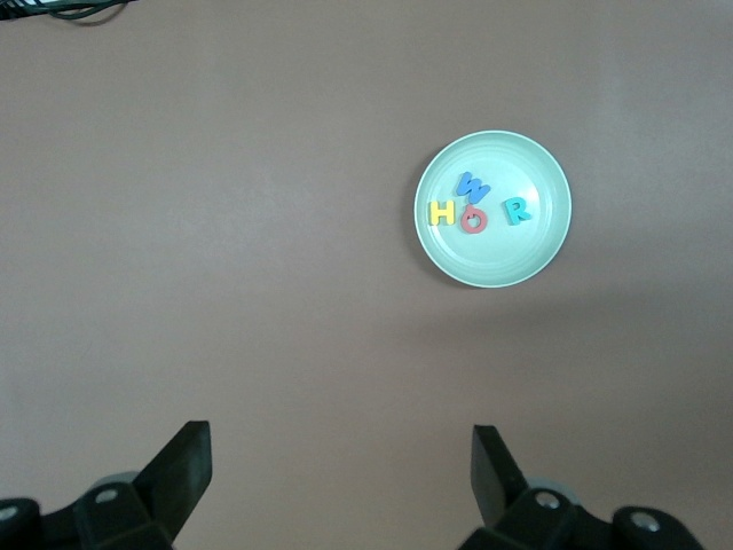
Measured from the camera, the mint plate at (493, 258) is 0.592 m away.
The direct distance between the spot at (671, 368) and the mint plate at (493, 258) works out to 0.292 m.
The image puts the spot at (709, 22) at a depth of 0.562 m.
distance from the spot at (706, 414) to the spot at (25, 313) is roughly 0.969 m
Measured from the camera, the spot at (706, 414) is 0.608 m away.
